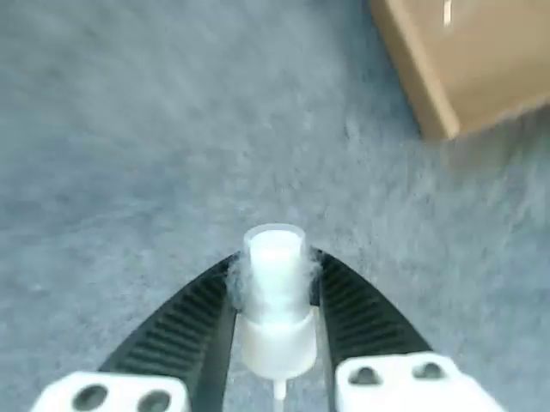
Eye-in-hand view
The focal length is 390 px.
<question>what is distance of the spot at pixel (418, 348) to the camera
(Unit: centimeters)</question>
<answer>Measured from the camera, the spot at pixel (418, 348) is 8.4 cm away.</answer>
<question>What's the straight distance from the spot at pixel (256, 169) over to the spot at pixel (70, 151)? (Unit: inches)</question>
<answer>Measured point to point, the spot at pixel (256, 169) and the spot at pixel (70, 151) are 4.3 in apart.</answer>
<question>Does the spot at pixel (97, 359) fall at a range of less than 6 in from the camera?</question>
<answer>no</answer>
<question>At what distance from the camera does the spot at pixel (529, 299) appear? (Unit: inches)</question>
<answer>In this image, the depth of the spot at pixel (529, 299) is roughly 8.1 in.</answer>
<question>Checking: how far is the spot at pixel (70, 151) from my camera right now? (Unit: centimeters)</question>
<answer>The range from the camera to the spot at pixel (70, 151) is 22.8 cm.</answer>
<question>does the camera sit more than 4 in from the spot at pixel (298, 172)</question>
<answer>yes</answer>
